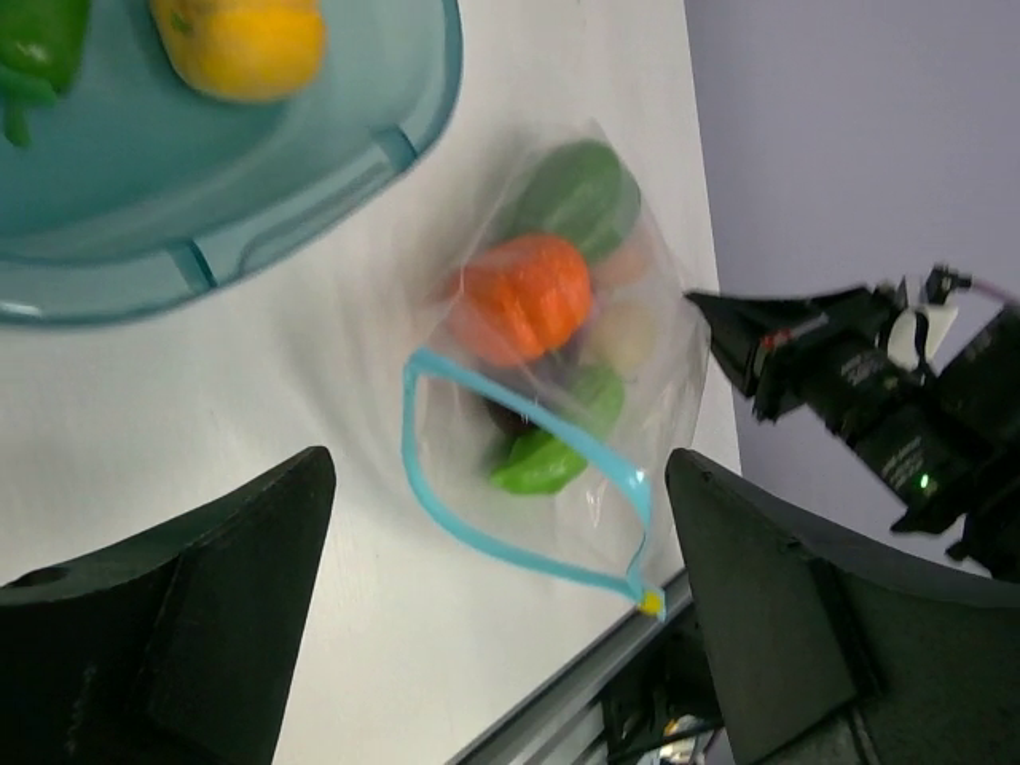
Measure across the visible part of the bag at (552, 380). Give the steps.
Physical size ~ 27.0 cm
Opposite edges: (521, 566), (595, 135)
Apparent size = sqrt((595 - 521)**2 + (566 - 135)**2) = 437 px
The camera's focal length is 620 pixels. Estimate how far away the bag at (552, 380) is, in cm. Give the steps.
Distance = focal length * physical size / apparent size = 620 * 27.0 / 437 = 38.3 cm
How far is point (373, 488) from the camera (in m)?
0.317
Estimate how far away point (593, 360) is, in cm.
41.4
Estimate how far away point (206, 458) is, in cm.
25.5
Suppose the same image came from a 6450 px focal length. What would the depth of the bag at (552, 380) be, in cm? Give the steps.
Distance = focal length * physical size / apparent size = 6450 * 27.0 / 437 = 398.5 cm
